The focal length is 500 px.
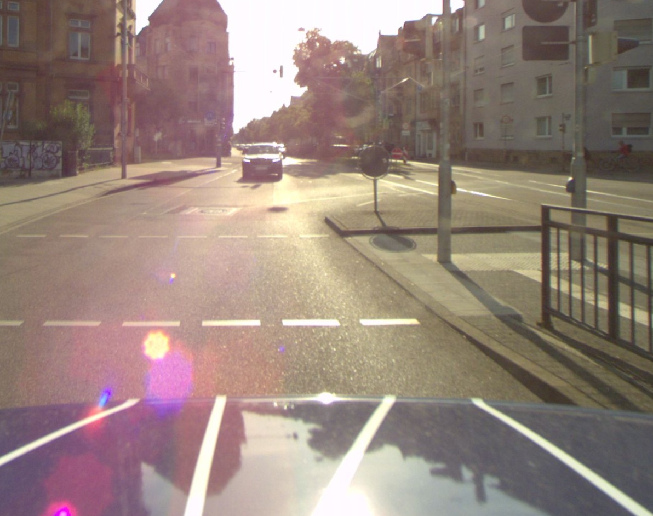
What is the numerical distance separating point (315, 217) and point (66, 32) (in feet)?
60.8

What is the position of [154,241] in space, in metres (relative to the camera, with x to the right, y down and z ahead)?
(-3.05, -0.23, 8.45)

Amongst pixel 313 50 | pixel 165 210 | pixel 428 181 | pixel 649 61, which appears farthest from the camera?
pixel 313 50

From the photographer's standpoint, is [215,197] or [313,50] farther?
[313,50]

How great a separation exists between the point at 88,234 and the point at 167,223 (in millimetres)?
1831

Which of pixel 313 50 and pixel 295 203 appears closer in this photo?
pixel 295 203

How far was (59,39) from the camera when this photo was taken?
2121cm

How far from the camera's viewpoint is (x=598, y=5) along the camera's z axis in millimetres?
32827

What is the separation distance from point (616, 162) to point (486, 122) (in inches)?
544

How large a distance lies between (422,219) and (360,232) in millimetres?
2239

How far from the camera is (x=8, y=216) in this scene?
33.2 feet

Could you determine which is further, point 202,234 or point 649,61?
point 649,61

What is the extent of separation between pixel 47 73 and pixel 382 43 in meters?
58.4

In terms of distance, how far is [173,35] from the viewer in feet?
169

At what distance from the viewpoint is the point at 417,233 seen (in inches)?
386

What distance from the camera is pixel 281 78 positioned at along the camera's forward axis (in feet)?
95.2

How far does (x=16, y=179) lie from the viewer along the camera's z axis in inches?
637

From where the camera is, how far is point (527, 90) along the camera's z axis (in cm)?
3897

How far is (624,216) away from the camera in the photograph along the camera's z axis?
13867 mm

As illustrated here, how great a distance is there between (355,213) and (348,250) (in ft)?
14.3

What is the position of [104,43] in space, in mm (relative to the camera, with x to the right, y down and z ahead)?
(-11523, -10924, 22750)

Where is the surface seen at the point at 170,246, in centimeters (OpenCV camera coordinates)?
(-265, -15, 816)

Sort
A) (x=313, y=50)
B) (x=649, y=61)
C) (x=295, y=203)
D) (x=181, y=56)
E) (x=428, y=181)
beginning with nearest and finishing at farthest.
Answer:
(x=295, y=203), (x=428, y=181), (x=649, y=61), (x=313, y=50), (x=181, y=56)
